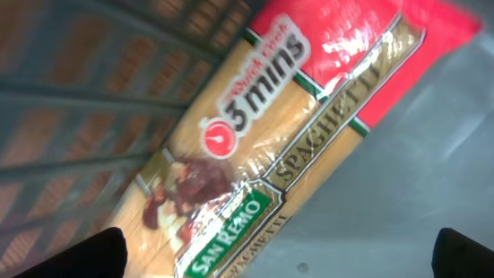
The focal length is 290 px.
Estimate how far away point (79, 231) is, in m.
0.162
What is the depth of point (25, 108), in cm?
9.5
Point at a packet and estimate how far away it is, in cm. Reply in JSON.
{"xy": [342, 45], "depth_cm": 13.7}
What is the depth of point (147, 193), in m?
0.163
